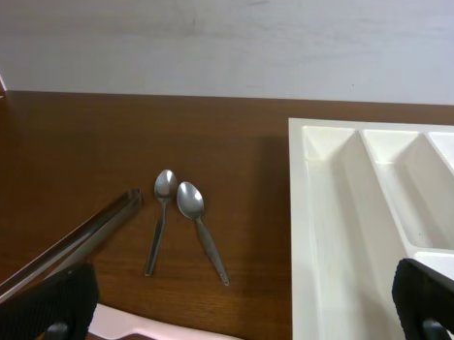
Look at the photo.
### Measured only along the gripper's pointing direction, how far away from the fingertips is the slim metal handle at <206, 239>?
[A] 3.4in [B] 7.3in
[B]

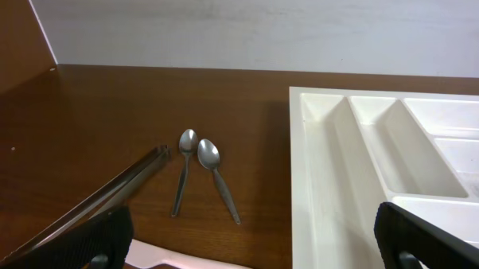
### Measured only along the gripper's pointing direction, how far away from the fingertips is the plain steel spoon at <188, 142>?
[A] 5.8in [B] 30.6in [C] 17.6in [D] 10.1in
[D]

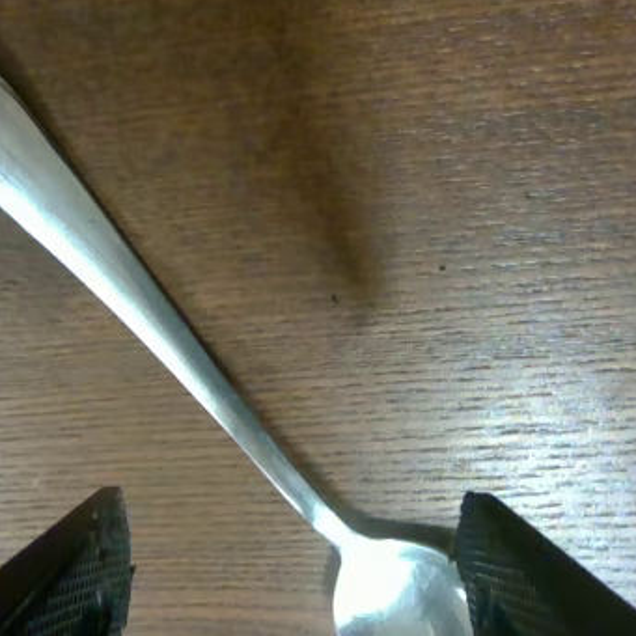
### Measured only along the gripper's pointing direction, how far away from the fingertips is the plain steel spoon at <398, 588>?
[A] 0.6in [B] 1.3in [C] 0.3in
[B]

